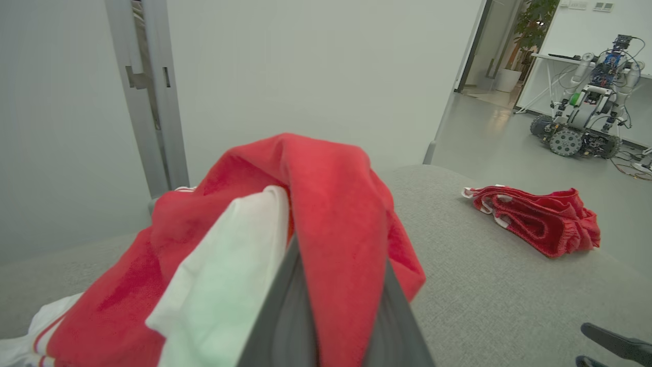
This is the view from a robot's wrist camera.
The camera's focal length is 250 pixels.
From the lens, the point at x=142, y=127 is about 18 in away.
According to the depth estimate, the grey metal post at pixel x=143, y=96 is 17 in from the camera.
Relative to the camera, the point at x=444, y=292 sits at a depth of 10 in.
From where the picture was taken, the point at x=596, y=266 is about 13 in away.
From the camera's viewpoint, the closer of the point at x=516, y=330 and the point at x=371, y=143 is the point at x=516, y=330.
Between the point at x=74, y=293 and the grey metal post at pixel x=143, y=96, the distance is 14 in.
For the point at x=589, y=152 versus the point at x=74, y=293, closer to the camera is the point at x=74, y=293.
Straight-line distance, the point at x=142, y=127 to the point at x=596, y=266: 30 in.
